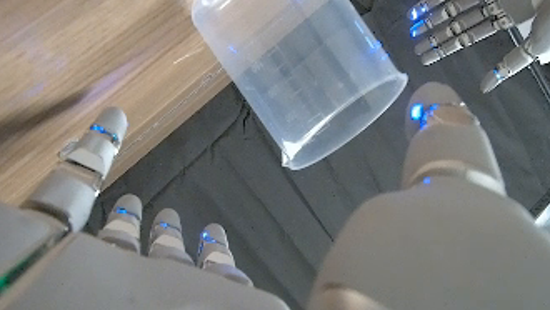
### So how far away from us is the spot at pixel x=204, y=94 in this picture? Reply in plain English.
Approximately 0.568 m.

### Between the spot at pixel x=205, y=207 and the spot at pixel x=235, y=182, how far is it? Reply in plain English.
I get 0.087 m.

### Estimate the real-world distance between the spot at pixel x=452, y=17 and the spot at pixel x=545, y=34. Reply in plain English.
Straight line: 0.106 m.

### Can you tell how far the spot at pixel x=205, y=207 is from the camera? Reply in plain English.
It's roughly 0.822 m from the lens.

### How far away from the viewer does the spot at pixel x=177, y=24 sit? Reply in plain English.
About 0.195 m from the camera.

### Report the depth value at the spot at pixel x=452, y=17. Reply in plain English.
Close to 0.502 m.

